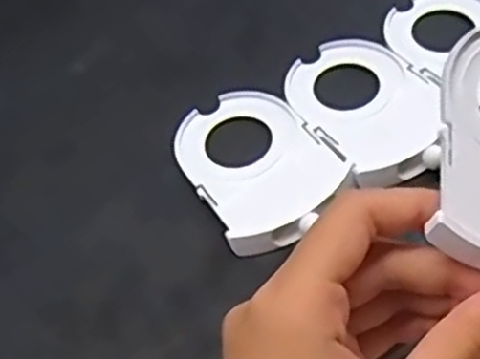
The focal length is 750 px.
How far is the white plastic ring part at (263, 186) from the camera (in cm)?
31.1
